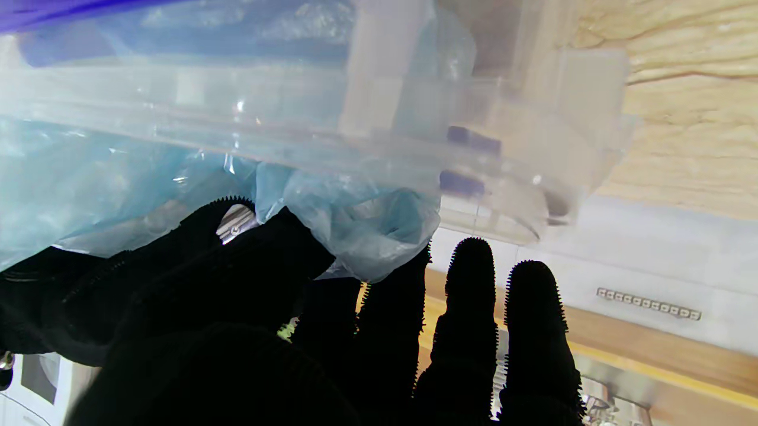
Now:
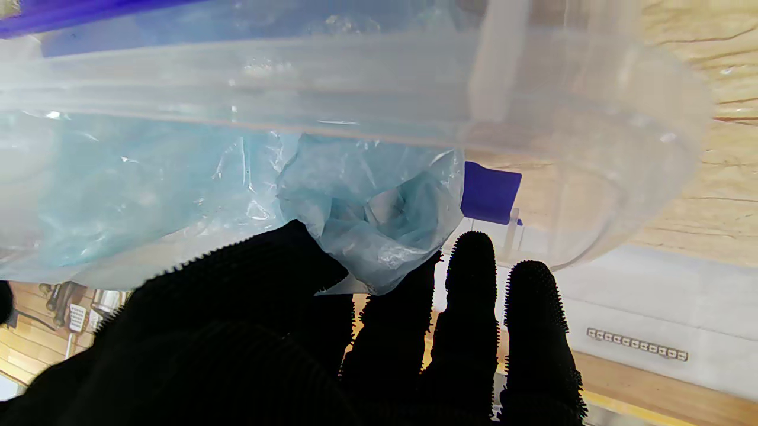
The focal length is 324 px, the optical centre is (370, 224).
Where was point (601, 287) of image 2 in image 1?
[613, 247]
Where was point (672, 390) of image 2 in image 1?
[681, 348]
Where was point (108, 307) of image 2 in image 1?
hidden
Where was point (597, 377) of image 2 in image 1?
[604, 336]
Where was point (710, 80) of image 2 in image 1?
[708, 36]
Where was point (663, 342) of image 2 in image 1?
[675, 302]
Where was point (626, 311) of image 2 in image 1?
[638, 271]
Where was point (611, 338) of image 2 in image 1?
[621, 297]
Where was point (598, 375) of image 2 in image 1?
[605, 333]
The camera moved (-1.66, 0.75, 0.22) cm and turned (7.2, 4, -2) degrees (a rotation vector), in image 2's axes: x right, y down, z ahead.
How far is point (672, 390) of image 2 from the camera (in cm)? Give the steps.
Same point in image 1: (681, 348)
Lens distortion: small
Corrected for the turn = (681, 348) rotated by (-7.2, -4, 2) degrees = (651, 398)
Shift in x = 651 - 672 = -21 px
Pixels from centre = 651 - 370 = 281 px
Depth = (focal length * move right - pixels from centre * move ahead) / shift = (324 * (-1.66) - 281 * 0.22) / (-21) = (-537.84 - 61.82) / (-21) = -599.66 / (-21) = 28.6 cm
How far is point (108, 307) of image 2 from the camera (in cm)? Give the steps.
Same point in image 1: hidden, so can't triangulate
Depth by eye: about 55.8 cm
